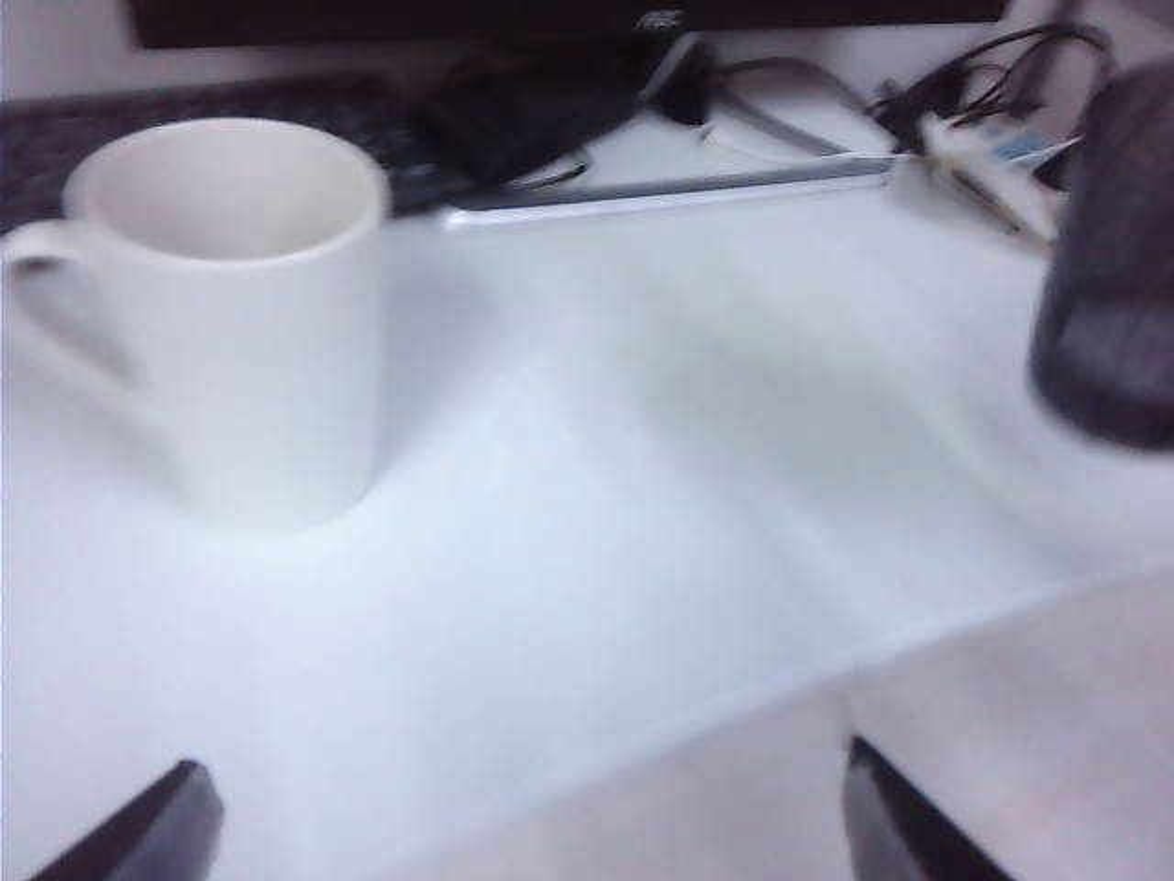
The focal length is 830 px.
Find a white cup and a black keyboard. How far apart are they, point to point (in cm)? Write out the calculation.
White cup: pixel (226, 243), depth ~ 29.4 cm
Black keyboard: pixel (46, 136), depth ~ 41.3 cm
Gap in the image plane ~ 16.5 cm
Depth gap = 41.3 - 29.4 = 11.9 cm
Distance = sqrt(gap in the image plane**2 + depth gap**2) = sqrt(16.5**2 + 11.9**2) = 20.3 cm
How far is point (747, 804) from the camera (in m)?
0.266
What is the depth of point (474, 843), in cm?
24.6
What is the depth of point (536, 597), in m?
0.308
